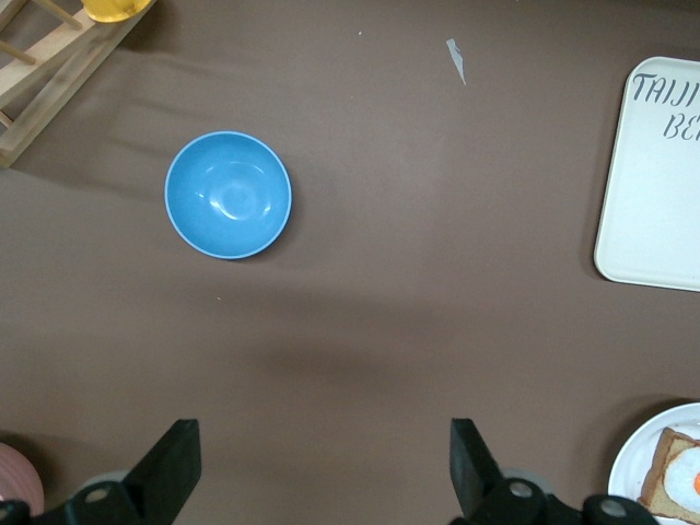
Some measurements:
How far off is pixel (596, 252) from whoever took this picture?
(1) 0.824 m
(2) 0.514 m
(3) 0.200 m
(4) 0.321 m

(2) 0.514 m

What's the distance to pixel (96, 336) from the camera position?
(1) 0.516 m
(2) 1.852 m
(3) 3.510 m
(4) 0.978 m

(1) 0.516 m

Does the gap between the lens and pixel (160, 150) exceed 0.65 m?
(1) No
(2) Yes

(1) No

